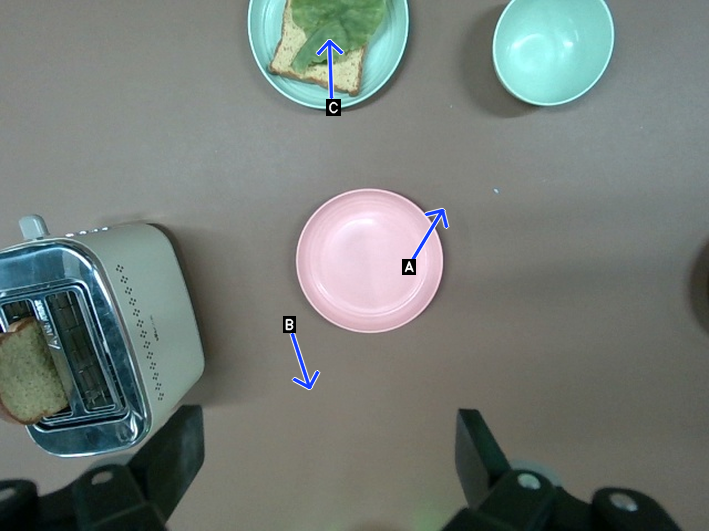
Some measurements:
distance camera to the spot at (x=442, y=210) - 584 mm
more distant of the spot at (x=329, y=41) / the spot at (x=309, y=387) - the spot at (x=309, y=387)
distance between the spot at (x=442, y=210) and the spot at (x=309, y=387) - 327 mm
